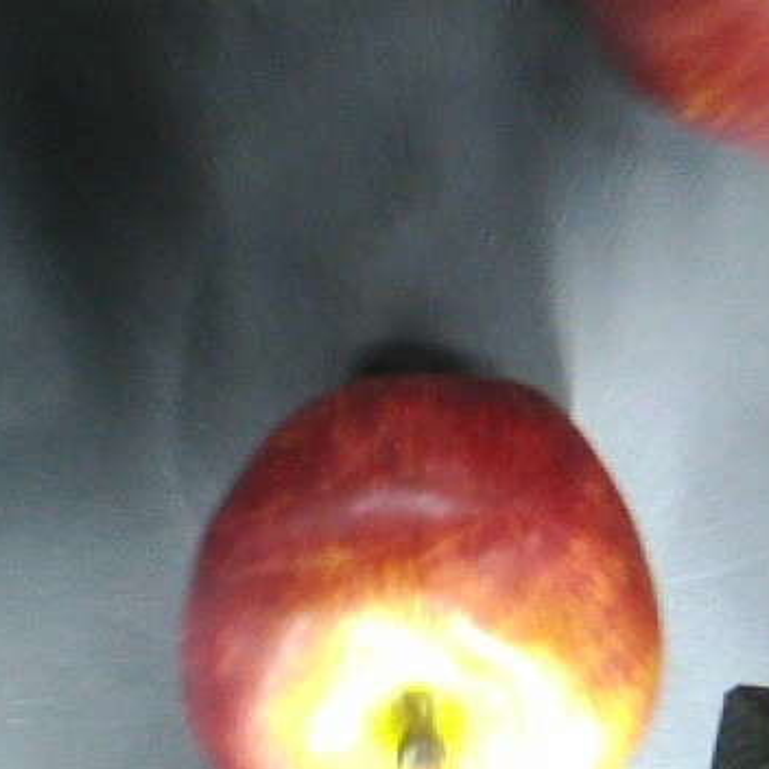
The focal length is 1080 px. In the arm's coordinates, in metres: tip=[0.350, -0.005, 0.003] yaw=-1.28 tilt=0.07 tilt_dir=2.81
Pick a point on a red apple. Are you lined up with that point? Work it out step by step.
Red apple: at (422, 625)
Spot straight below the gripper: (357, 628)
Error right in the picture ~ 0.009 m
Error up in the picture ~ 0.001 m
Picture right, in the arm's axes = (cos(yaw), sin(yaw)) = (cos(-1.28), sin(-1.28)) = (0.287, -0.958)
Picture up, in the arm's axes = (-sin(yaw), cos(yaw)) = (0.958, 0.287)
Move = error right * picture right + error up * picture up = 0.009 * (0.287, -0.958) + 0.001 * (0.958, 0.287) = (0.004, -0.008) m
Target = tip + move = (0.350, -0.005) + (0.004, -0.008) = (0.354, -0.013) m
Distance to move = sqrt(0.004**2 + (-0.008)**2) = 0.009 m
Lined up (within 0.02 m)? 0.009 < 0.02, so yes
